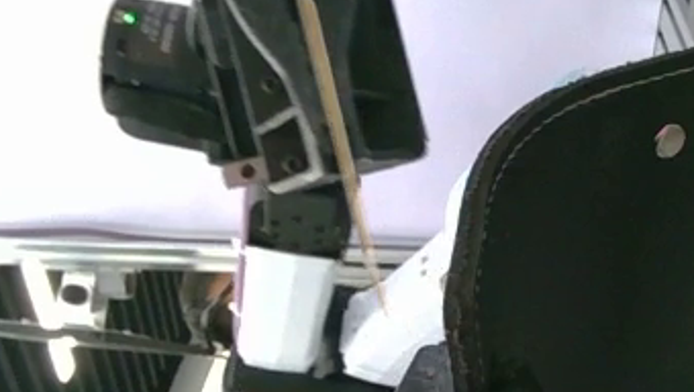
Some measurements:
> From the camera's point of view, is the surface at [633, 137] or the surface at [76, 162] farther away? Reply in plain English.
That's the surface at [76, 162].
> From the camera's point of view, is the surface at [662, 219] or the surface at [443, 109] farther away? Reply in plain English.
That's the surface at [443, 109].
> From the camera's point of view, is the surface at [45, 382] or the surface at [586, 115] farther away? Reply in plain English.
That's the surface at [45, 382].
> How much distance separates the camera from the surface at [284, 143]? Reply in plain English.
I'd estimate 32.7 cm.
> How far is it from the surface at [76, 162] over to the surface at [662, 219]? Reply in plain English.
They're about 82.5 cm apart.
